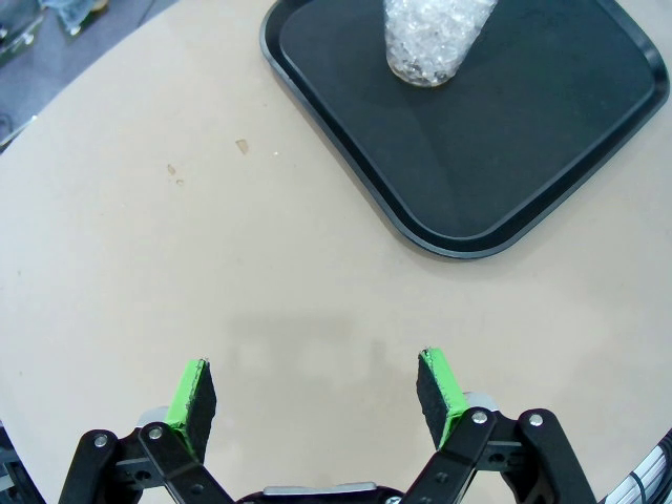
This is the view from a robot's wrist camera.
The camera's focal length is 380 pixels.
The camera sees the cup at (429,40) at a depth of 19.4 centimeters.
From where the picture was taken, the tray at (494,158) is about 24.3 centimeters away.
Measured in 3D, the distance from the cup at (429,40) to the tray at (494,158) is 9.5 centimeters.
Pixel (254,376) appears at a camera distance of 24.6 centimeters.
